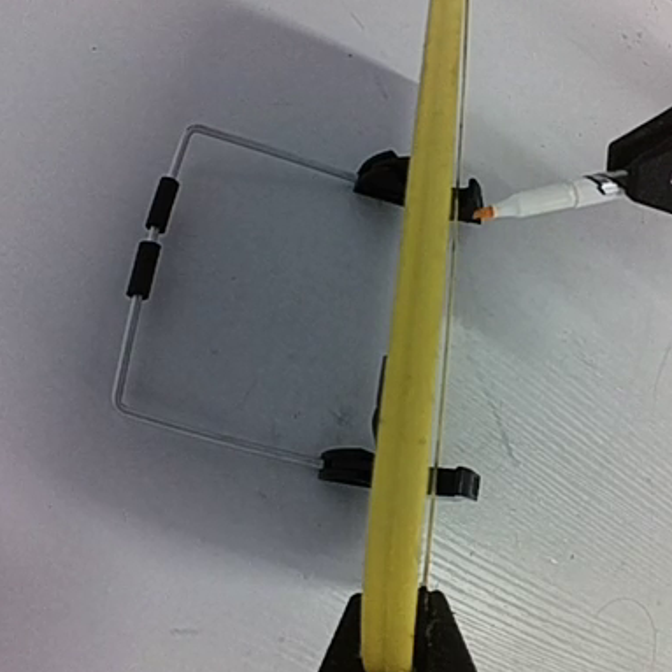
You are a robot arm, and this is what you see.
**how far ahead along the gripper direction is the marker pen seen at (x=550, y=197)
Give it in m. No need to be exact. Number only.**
0.13

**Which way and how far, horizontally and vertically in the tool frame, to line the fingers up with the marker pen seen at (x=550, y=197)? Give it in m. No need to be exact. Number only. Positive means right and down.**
0.05, -0.04

